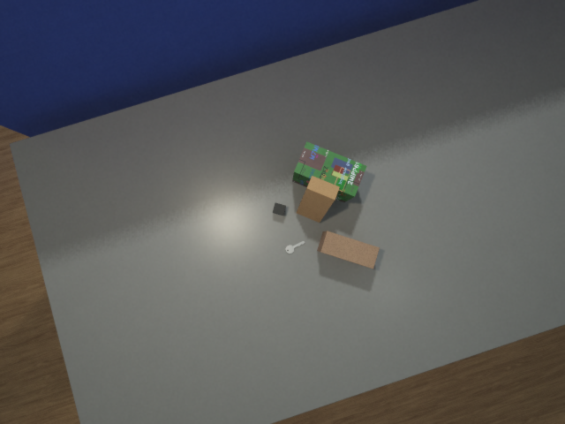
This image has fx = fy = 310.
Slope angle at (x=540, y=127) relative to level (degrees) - 0 degrees
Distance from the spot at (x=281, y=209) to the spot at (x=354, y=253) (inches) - 7.7 inches
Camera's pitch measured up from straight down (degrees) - 5 degrees
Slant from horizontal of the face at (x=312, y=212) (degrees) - 71 degrees
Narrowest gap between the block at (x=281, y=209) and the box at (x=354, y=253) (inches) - 4.1 inches
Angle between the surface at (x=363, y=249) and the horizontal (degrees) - 0 degrees
